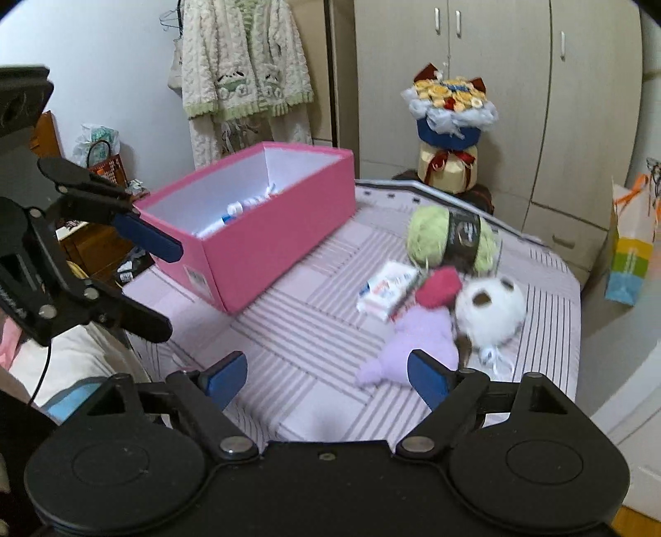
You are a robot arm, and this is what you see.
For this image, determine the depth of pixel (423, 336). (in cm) approx. 28.3cm
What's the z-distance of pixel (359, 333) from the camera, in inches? approx. 13.0in
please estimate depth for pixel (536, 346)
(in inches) approx. 11.7in
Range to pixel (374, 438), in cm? approx. 24.7cm
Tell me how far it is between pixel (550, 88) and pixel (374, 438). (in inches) approx. 43.0in
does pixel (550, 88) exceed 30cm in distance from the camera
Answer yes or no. yes
